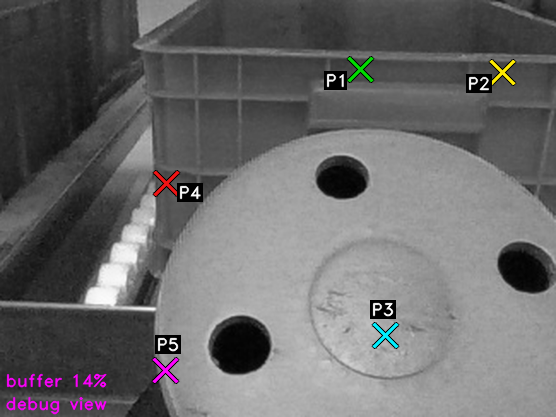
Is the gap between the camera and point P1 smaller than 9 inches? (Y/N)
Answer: N.
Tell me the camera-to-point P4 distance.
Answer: 17.3 inches.
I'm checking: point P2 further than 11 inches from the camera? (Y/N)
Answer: Y.
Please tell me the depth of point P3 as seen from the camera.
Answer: 2.5 inches.
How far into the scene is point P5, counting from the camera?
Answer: 2.7 inches.
